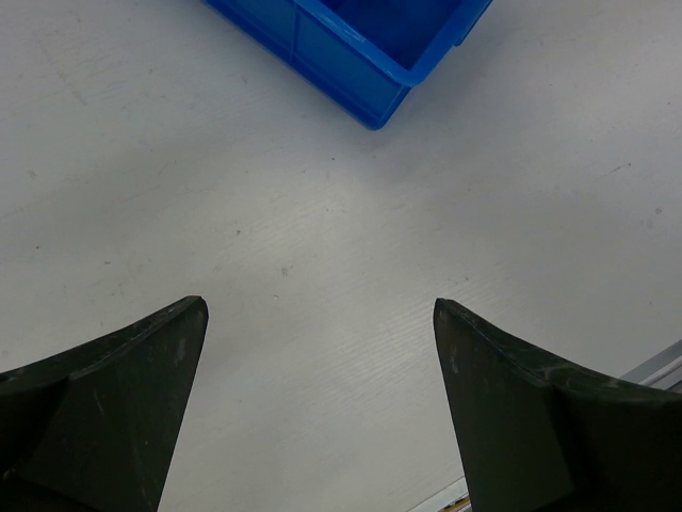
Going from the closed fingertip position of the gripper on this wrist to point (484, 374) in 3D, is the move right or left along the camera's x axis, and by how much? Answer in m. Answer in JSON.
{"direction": "right", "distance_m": 0.042}

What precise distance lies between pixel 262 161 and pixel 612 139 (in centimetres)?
30.4

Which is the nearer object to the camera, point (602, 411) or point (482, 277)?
point (602, 411)

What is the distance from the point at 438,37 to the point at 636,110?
9.30 inches

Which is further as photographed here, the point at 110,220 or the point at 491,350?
the point at 110,220

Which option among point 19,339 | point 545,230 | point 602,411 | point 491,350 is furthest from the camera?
point 545,230

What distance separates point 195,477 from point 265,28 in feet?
1.060

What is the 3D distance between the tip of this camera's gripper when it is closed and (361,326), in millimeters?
175

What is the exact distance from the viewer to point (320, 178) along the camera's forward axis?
1.062ft

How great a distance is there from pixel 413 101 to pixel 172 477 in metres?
0.337

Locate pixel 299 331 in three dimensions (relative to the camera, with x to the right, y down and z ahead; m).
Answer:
(-0.024, 0.053, 0.312)

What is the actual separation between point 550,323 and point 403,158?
0.181 metres

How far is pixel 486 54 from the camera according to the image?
1.160ft

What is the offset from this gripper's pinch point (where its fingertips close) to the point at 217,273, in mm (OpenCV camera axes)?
(-79, -7, 157)

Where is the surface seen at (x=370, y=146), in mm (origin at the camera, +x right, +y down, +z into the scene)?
(30, -90, 332)

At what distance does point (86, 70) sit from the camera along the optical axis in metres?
0.306

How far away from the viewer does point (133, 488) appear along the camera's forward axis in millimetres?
100

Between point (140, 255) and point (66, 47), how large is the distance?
0.537 feet

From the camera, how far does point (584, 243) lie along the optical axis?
351 mm

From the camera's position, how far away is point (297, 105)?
32.6 centimetres

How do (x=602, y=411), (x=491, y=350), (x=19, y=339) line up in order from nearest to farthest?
1. (x=602, y=411)
2. (x=491, y=350)
3. (x=19, y=339)

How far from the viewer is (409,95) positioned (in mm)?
340

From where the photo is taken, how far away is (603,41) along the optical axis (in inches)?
14.61

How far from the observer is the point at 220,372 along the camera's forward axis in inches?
11.85

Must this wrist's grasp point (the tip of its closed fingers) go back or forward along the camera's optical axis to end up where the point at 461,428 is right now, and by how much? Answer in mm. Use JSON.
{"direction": "back", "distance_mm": 32}

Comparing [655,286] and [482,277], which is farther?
[655,286]

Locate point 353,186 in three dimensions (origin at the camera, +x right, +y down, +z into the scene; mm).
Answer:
(16, -58, 327)
